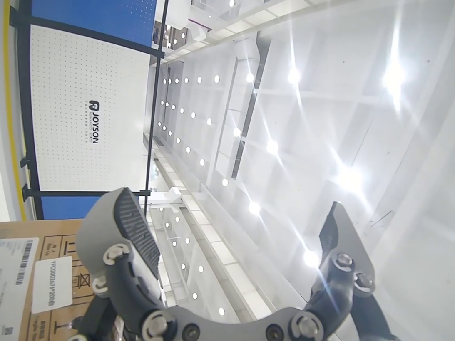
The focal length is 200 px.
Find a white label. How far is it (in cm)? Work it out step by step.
Location: (53, 284)
Edge pixels: (33, 284), (71, 284)
Span in the image = 71 - 33 = 38 px
Physical span ≈ 3.1 cm
Depth = focal length · physical span / span in the image = 200 · 3.1 / 38 = 16.3 cm
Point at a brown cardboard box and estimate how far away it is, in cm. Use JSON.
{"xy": [47, 330], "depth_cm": 14.5}
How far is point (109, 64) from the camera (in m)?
1.73
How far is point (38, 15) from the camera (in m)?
1.36
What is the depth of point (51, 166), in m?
1.87
